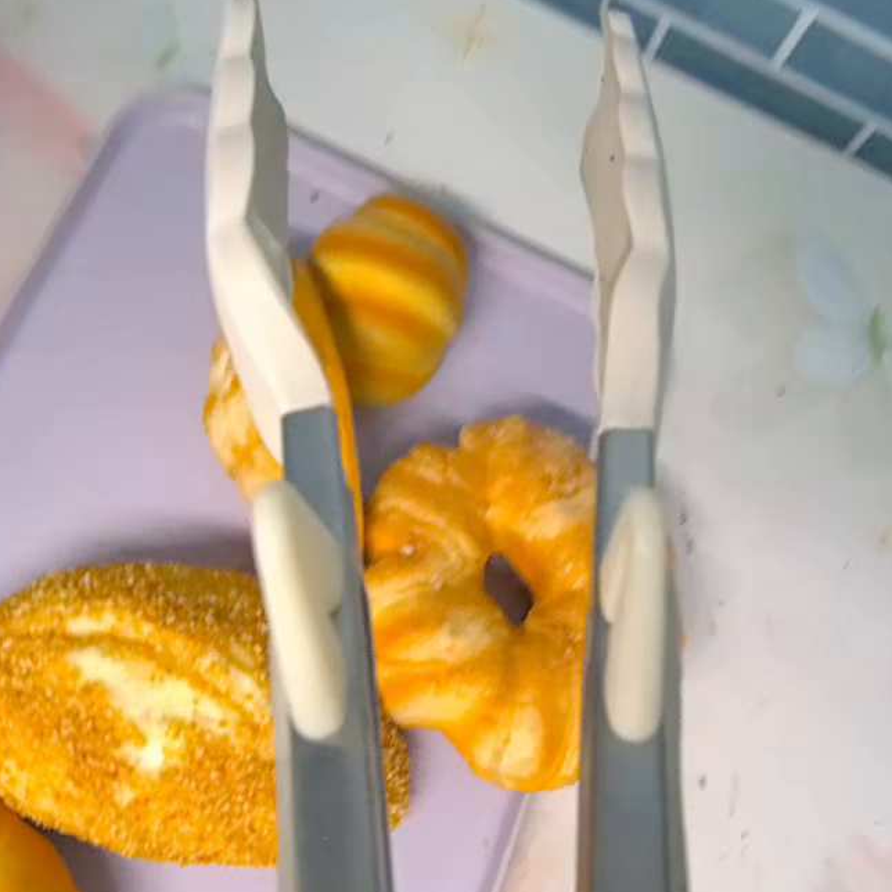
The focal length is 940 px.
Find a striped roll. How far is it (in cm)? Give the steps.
Pixel: (392, 262)
Edge pixels: (336, 314), (467, 275)
Size in the image = √((467 - 336)² + (314 - 275)²) = 137 px
True size ≈ 6.0 cm
Depth = focal length × true size / size in the image = 940 × 6.0 / 137 = 41.2 cm
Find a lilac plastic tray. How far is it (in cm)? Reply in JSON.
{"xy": [69, 470], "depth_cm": 38.6}
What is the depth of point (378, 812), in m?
0.08
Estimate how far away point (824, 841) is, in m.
0.42
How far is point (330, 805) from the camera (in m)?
0.08
